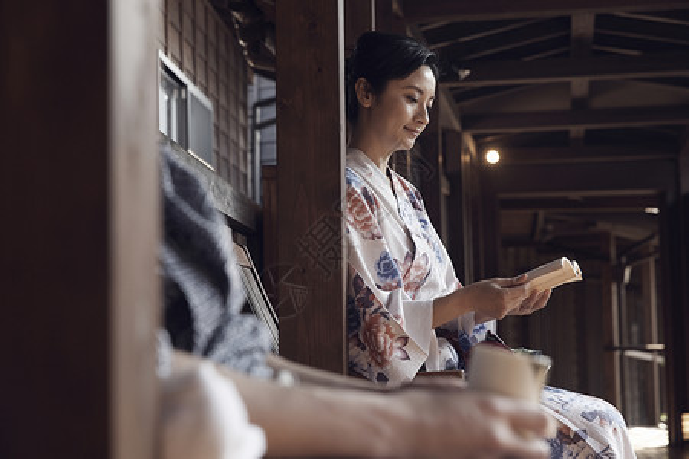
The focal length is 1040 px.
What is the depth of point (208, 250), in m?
1.191
